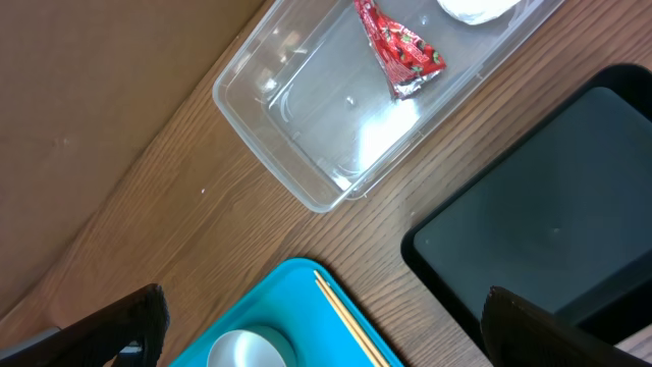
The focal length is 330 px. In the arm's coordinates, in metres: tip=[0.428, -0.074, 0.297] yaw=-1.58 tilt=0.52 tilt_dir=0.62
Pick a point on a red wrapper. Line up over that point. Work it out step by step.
Red wrapper: pixel (411, 60)
Going straight down, the gripper lands at: (407, 207)
Error right in the picture ≈ 0.003 m
Error up in the picture ≈ 0.167 m
Picture right, in the arm's axes = (cos(yaw), sin(yaw)) = (cos(-1.58), sin(-1.58)) = (-0.009, -1.000)
Picture up, in the arm's axes = (-sin(yaw), cos(yaw)) = (1.000, -0.009)
Move = error right × picture right + error up × picture up = 0.003 × (-0.009, -1.000) + 0.167 × (1.000, -0.009) = (0.167, -0.005) m
Target = tip + move = (0.428, -0.074) + (0.167, -0.005) = (0.595, -0.079) m
Distance to move = √(0.167² + (-0.005)²) = 0.167 m
Already lined up (within 0.02 m)? 0.167 ≥ 0.02, so no
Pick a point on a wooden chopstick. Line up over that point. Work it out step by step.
Wooden chopstick: pixel (363, 341)
Going straight down, the gripper lands at: (407, 207)
Error right in the picture ≈ -0.050 m
Error up in the picture ≈ -0.165 m
Picture right, in the arm's axes = (cos(yaw), sin(yaw)) = (cos(-1.58), sin(-1.58)) = (-0.009, -1.000)
Picture up, in the arm's axes = (-sin(yaw), cos(yaw)) = (1.000, -0.009)
Move = error right × picture right + error up × picture up = -0.050 × (-0.009, -1.000) + (-0.165) × (1.000, -0.009) = (-0.165, 0.051) m
Target = tip + move = (0.428, -0.074) + (-0.165, 0.051) = (0.263, -0.023) m
Distance to move = √((-0.165)² + 0.051²) = 0.173 m
Already lined up (within 0.02 m)? 0.173 ≥ 0.02, so no
